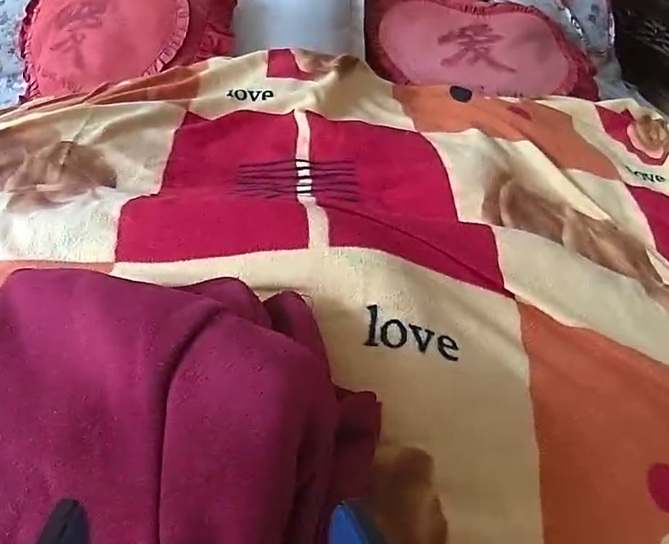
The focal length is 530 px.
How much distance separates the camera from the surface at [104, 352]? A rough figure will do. The camera sees the surface at [104, 352] at a depth of 0.21 m.
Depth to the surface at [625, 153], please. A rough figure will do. The scene depth at the surface at [625, 153] is 0.61 m.
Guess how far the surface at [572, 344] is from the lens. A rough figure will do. Along the camera's viewing axis, the surface at [572, 344] is 0.32 m out.
